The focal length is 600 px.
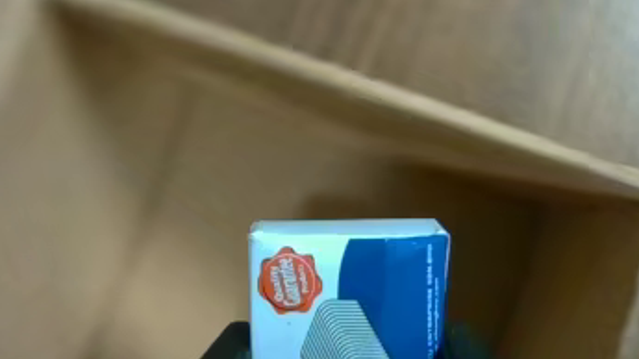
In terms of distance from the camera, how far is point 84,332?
0.227 meters

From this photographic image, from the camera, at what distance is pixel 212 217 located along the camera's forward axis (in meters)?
0.221

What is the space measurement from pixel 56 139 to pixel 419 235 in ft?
0.602

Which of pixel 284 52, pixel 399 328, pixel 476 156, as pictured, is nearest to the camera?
pixel 399 328

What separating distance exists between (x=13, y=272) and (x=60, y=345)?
32 mm

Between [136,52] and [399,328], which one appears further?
[136,52]

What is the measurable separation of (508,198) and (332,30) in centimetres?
8.7

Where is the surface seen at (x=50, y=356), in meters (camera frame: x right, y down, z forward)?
(-0.097, 0.064, 0.229)

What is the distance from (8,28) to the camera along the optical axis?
0.236 metres

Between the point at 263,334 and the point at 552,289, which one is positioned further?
the point at 552,289

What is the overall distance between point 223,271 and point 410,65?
3.92 inches

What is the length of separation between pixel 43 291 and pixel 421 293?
7.26 inches

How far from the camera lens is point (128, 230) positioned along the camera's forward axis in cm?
22.6

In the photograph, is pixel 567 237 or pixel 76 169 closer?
pixel 567 237

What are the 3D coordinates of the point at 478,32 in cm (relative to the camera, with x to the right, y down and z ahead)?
(5.7, -5.3, 20.9)

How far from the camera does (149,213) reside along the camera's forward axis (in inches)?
8.86

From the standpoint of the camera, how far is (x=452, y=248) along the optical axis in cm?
21.1

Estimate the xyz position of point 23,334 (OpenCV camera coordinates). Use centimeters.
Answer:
(-10.8, 5.6, 23.1)

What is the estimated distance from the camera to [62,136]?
231 mm

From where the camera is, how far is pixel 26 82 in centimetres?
23.4

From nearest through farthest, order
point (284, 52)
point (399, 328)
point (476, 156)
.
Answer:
point (399, 328) → point (476, 156) → point (284, 52)

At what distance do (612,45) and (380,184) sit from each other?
0.312 ft

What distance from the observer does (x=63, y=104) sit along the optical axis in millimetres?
231
